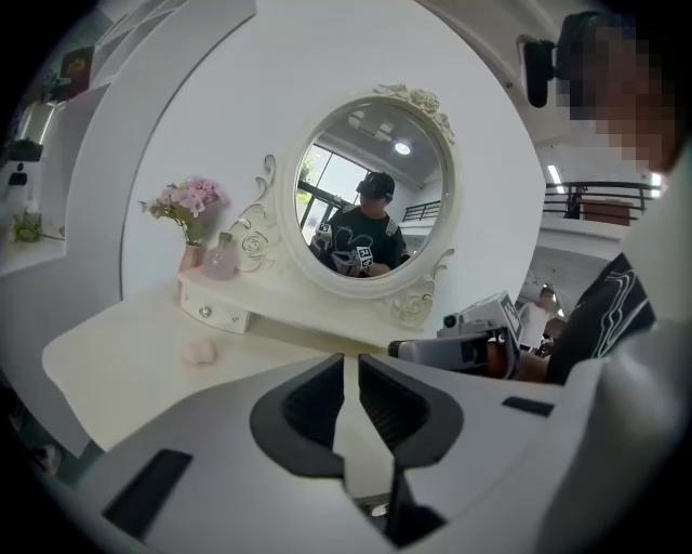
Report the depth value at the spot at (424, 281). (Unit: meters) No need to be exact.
Roughly 0.45 meters from the viewpoint.

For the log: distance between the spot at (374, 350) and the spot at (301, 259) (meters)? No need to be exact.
About 0.33 meters.

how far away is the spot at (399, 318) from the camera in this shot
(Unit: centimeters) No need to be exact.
47 centimeters.

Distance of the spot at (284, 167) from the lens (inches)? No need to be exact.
About 13 inches from the camera.

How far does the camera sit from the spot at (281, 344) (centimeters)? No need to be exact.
33 centimeters.

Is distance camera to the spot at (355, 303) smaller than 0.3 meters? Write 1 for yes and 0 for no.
0

